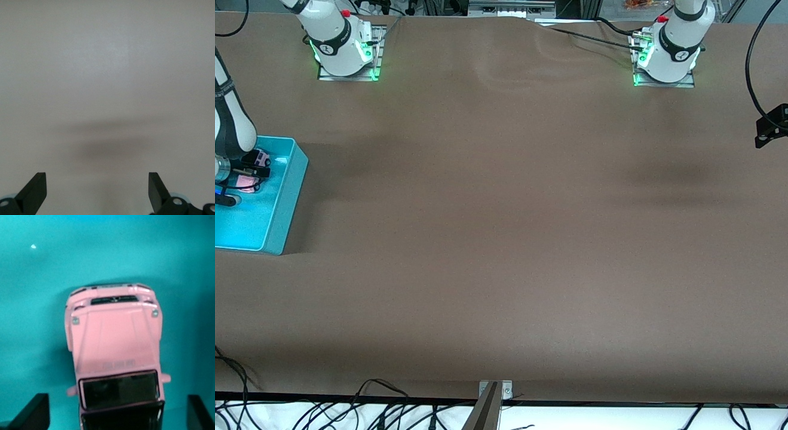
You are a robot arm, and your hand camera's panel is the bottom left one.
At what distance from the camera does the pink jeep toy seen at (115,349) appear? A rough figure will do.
14cm
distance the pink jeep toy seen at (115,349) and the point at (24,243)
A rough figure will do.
8cm
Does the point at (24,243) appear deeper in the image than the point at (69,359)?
Nope
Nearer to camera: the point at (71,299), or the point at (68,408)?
The point at (71,299)
